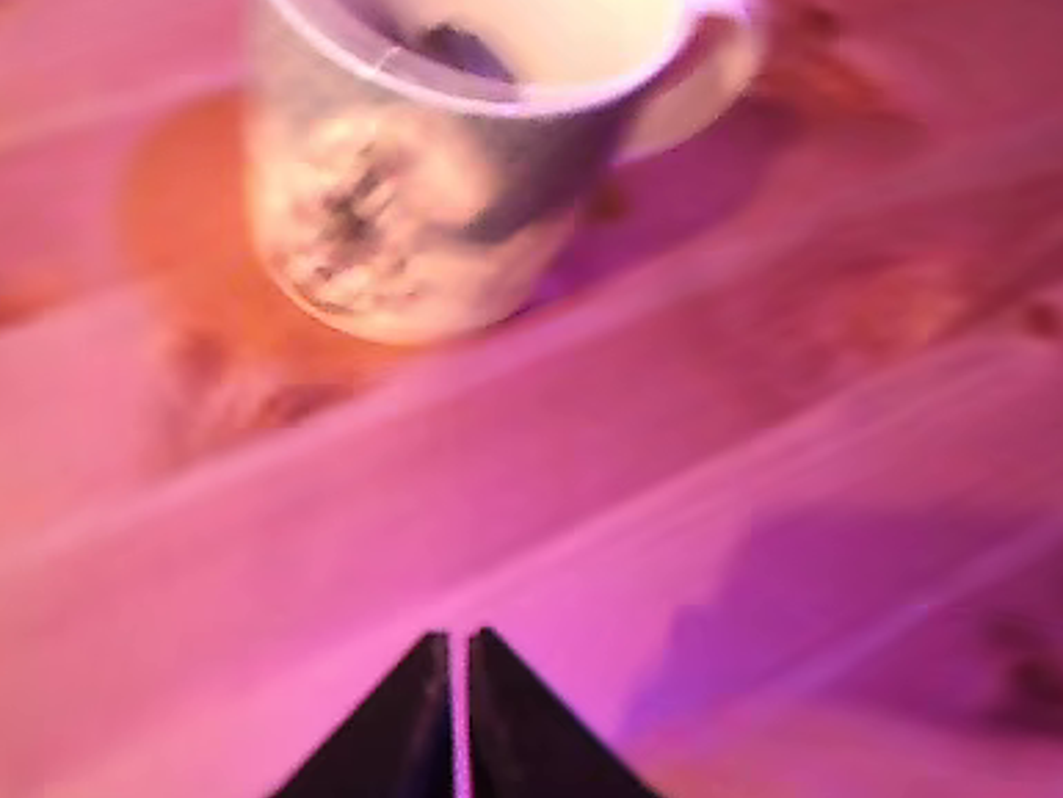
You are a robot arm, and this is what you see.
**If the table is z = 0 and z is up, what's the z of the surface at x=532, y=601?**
About 0.000 m

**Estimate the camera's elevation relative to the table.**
About 0.226 m

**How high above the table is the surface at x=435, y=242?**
About 0.040 m

